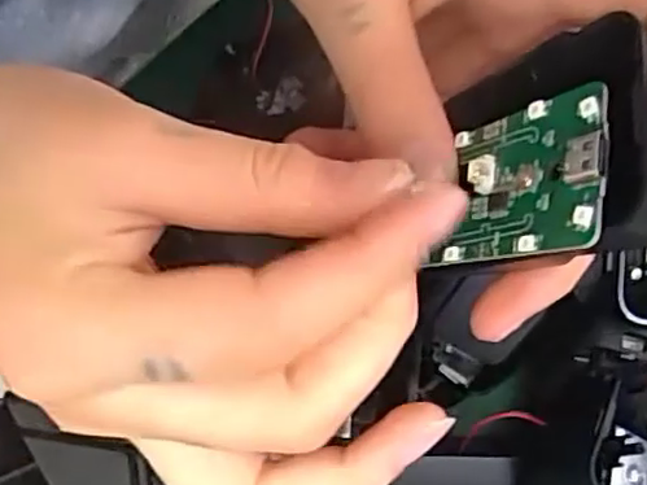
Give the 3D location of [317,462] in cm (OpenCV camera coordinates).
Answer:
(-0.1, 4.8, 17.2)

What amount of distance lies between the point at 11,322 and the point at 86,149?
1.41 inches

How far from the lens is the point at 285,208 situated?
15.7 centimetres

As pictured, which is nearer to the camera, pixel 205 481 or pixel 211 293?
pixel 211 293

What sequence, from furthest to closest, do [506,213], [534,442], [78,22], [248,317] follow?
[78,22]
[534,442]
[506,213]
[248,317]

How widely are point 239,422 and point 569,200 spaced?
0.077 meters

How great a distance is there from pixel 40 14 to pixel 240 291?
26.0 cm

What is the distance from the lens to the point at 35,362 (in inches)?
5.74

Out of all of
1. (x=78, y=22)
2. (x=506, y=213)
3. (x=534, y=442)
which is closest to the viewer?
(x=506, y=213)

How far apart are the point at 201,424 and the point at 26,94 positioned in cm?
7.8

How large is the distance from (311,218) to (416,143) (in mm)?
35

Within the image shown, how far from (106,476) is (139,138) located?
0.133m

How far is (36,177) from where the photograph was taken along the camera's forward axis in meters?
0.153

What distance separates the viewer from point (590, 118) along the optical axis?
14.7 cm

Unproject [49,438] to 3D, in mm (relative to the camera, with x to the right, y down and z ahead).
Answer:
(-85, 61, 251)

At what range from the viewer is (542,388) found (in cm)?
25.5

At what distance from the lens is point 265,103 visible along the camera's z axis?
31.9cm

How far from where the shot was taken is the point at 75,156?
0.157 meters

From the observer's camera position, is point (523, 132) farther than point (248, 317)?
Yes

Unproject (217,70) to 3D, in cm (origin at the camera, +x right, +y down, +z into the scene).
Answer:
(-4.2, -6.9, 33.0)

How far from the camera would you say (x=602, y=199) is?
0.465 feet

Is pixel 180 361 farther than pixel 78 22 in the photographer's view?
No

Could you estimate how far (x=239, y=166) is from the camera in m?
0.160
